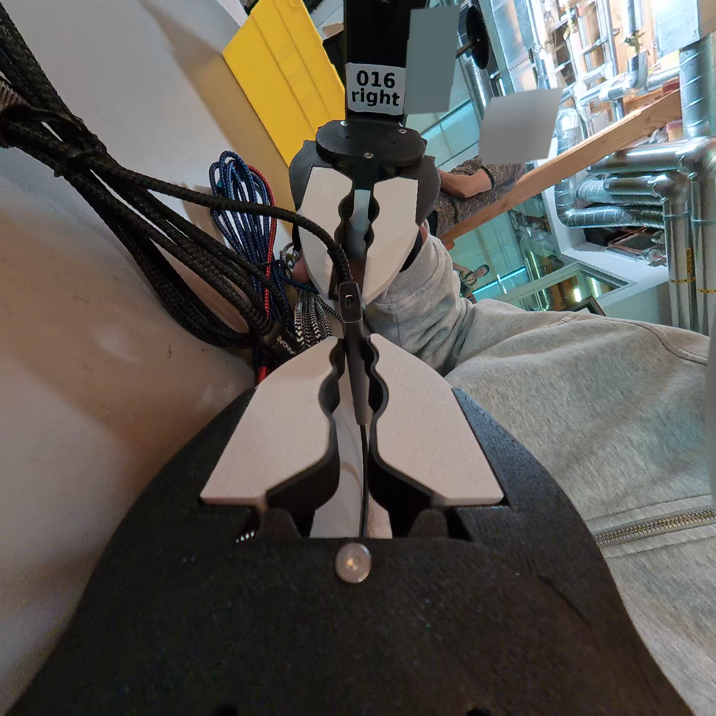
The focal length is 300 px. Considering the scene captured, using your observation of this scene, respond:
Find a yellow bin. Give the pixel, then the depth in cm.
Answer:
[282, 77], 34.0 cm

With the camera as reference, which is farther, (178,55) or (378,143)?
(178,55)

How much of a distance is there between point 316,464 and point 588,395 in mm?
305

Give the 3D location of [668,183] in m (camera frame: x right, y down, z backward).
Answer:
(2.136, -1.200, -2.067)

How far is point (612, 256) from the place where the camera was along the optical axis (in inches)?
130.99

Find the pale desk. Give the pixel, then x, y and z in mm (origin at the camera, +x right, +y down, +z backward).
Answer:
(77,348), at (-91, -3, -98)

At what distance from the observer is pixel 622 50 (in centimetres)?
273.4

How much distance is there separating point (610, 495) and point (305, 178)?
302 millimetres

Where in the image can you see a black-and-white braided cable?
(314, 321)

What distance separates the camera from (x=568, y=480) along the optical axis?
239 mm

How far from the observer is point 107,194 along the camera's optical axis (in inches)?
4.16

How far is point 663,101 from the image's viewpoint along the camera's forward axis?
2171mm

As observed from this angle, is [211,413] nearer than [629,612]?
Yes

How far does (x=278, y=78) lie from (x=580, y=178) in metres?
4.252

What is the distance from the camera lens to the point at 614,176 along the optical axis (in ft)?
8.698

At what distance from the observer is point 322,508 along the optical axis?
0.175m

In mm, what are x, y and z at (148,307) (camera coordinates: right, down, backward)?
(-89, -22, -127)

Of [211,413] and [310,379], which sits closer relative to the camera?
[310,379]

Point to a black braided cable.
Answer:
(216, 201)

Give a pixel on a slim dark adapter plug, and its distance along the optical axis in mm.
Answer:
(351, 310), 120 mm

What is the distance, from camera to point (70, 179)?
100 mm

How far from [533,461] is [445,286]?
0.317m

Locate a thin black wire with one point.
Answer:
(365,484)
